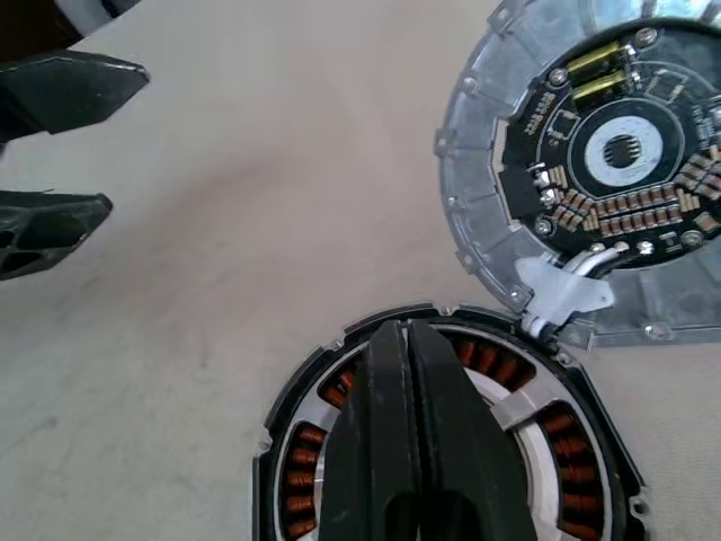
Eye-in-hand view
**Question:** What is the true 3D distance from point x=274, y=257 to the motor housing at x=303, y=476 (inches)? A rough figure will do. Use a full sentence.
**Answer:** The actual distance between point x=274, y=257 and the motor housing at x=303, y=476 is close to 4 inches.

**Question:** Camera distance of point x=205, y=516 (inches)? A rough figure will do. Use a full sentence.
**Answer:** From the lens, point x=205, y=516 is about 5 inches away.

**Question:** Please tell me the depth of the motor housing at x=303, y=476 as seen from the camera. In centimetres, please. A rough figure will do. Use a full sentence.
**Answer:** The camera sees the motor housing at x=303, y=476 at a depth of 11 centimetres.

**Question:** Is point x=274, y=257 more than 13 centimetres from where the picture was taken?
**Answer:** yes

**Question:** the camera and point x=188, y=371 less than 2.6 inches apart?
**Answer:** no

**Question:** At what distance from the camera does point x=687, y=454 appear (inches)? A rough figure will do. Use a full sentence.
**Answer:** Looking through the camera, point x=687, y=454 is about 4 inches away.

